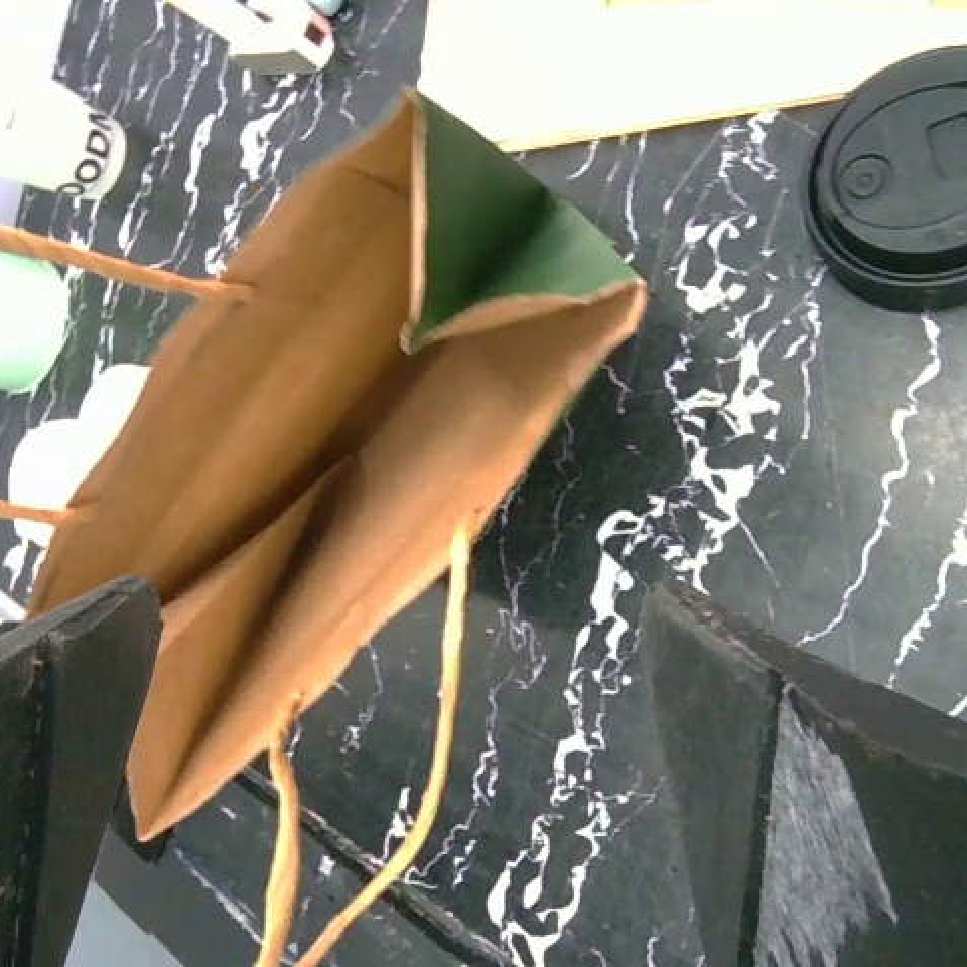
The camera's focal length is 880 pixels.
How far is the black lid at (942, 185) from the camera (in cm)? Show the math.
Physical size ≈ 8.8 cm
Endpoints: (942, 51), (942, 307)
Apparent size = 307 - 51 = 256 px
Distance = focal length · physical size / apparent size = 880 · 8.8 / 256 = 30.3 cm
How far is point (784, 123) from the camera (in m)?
0.366
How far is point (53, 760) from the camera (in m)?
0.109
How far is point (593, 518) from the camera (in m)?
0.401
